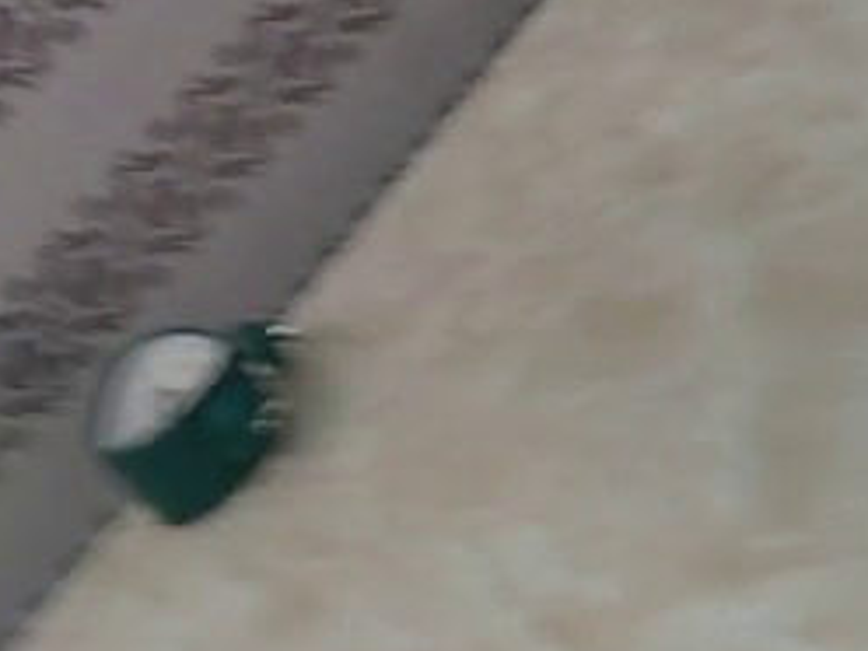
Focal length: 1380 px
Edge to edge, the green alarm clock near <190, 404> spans 3.9 inches.
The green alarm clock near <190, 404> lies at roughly 25.0 inches from the camera.
